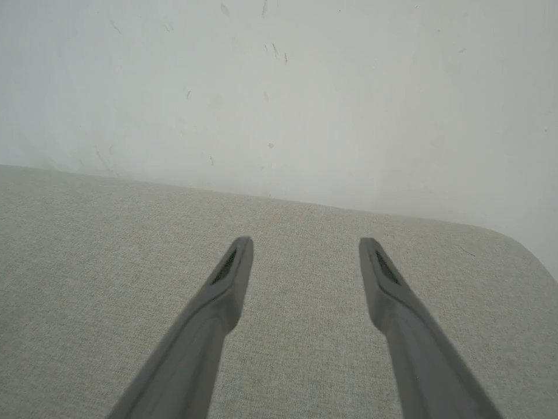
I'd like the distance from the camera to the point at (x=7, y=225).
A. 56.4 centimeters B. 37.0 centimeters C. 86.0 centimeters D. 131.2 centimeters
B. 37.0 centimeters
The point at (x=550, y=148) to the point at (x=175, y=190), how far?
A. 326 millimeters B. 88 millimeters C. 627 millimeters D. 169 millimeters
C. 627 millimeters
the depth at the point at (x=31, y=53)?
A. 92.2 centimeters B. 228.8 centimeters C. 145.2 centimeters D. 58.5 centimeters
D. 58.5 centimeters
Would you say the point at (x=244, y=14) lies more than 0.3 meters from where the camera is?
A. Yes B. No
A. Yes
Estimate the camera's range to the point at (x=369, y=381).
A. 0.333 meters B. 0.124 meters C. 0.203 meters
C. 0.203 meters
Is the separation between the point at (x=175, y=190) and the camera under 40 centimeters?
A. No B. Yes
A. No
